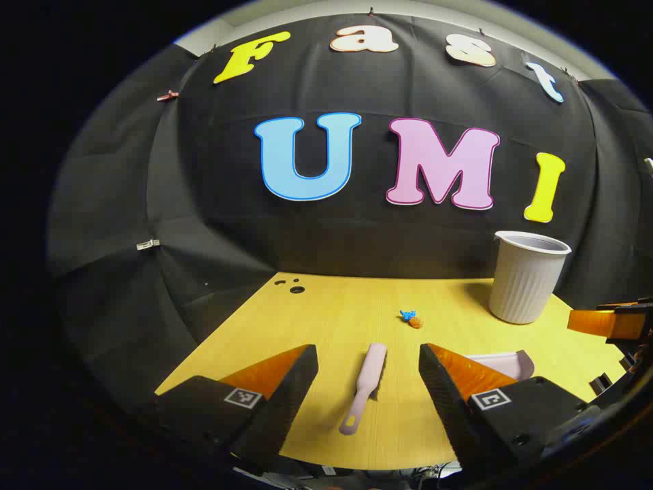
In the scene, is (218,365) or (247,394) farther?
(218,365)

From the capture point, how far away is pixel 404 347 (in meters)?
0.41

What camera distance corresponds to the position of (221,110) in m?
0.60

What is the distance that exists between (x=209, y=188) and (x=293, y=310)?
60.2 cm

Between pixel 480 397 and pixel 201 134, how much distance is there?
3.283ft

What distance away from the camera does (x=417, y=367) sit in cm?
34.7

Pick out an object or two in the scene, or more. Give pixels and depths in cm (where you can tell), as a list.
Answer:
- yellow desktop (339, 320): 55.2 cm
- trash (409, 316): 51.0 cm
- small pink broom (364, 386)

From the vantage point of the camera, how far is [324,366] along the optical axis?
386 mm

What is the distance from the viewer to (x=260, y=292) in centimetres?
73.9

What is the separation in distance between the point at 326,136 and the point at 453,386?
0.69 m

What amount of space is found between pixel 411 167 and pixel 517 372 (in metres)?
0.66

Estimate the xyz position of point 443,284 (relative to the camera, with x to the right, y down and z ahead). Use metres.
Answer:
(0.413, 0.163, 0.681)

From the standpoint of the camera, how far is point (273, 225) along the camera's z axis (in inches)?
29.95

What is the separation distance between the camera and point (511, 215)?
1.767 ft

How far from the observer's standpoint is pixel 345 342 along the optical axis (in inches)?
18.07

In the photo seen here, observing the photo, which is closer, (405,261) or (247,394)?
(247,394)

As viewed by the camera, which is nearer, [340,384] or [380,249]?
[340,384]

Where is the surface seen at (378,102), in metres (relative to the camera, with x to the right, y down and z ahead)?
(0.130, -0.487, 0.507)
